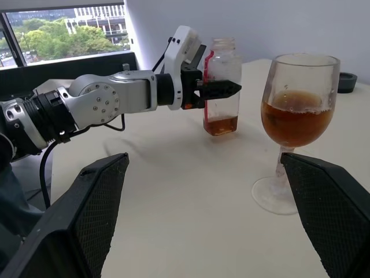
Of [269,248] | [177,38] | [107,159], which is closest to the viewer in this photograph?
[107,159]

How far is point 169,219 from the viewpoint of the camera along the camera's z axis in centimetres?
28.0

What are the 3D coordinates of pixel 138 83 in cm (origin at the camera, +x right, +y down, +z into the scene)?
(-5.9, -8.0, 32.0)

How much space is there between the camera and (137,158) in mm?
390

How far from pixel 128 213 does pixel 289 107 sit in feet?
0.734

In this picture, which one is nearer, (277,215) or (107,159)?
(107,159)

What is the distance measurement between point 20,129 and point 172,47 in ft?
0.737

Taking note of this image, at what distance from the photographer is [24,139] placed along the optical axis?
273mm

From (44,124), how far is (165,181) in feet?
0.574

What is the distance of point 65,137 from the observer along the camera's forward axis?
0.297 metres

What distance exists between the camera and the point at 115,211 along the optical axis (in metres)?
0.087

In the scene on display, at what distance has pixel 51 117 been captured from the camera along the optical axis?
27.8cm

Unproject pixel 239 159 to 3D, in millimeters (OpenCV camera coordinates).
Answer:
(94, 30, 365)

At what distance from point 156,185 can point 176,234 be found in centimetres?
8.8

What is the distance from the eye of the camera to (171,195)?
312 mm

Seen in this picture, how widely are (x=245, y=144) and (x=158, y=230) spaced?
216 millimetres

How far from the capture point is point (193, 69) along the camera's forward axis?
1.128 feet

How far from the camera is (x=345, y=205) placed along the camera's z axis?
0.065 meters

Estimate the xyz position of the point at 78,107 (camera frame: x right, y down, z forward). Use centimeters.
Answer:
(-13.0, -4.2, 28.7)

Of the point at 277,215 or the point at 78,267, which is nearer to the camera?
the point at 78,267

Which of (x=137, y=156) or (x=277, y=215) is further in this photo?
(x=137, y=156)

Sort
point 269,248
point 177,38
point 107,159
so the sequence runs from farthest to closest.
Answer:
point 177,38
point 269,248
point 107,159

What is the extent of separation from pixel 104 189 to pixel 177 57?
28.5 cm
